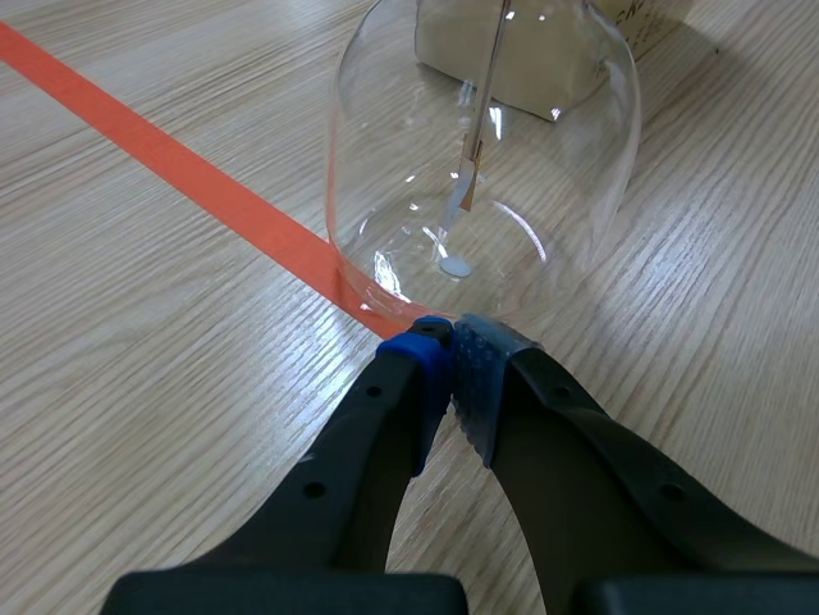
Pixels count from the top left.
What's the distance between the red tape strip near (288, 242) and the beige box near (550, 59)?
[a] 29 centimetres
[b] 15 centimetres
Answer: b
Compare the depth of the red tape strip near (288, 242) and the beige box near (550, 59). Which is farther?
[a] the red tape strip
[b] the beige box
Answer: b
